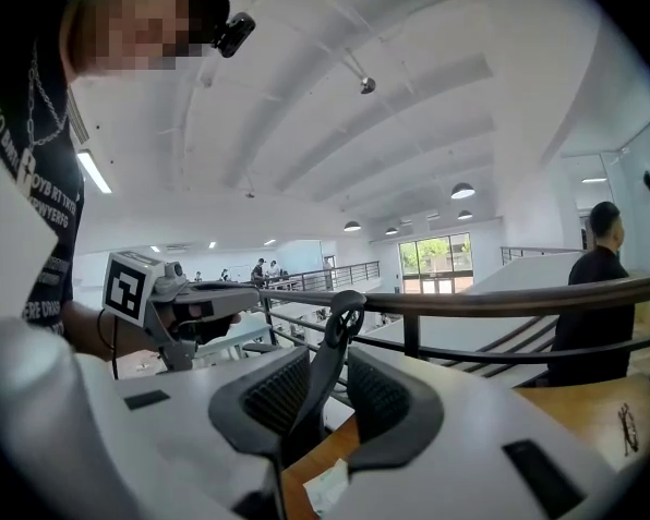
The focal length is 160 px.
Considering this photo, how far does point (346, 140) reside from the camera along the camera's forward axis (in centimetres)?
286.2

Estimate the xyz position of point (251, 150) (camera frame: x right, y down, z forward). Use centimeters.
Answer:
(-144.7, -212.5, 274.6)

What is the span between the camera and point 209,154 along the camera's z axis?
247.5 centimetres

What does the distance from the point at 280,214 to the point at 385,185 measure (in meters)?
3.389

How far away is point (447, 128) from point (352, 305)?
13.790 feet

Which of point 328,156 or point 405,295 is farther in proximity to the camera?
point 328,156

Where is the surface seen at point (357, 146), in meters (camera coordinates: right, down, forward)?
(0.692, -2.509, 3.188)

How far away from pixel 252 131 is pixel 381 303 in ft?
10.735

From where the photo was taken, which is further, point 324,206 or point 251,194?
point 324,206

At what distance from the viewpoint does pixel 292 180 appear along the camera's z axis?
163.14 inches

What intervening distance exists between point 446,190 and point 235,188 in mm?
6463

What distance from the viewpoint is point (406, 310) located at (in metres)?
0.571

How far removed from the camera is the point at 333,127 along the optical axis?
260.7cm

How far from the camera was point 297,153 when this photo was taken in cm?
326.8

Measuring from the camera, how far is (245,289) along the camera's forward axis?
21.3cm

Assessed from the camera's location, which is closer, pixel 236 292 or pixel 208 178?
pixel 236 292

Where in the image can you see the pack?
[327, 488]

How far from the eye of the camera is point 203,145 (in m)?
2.198
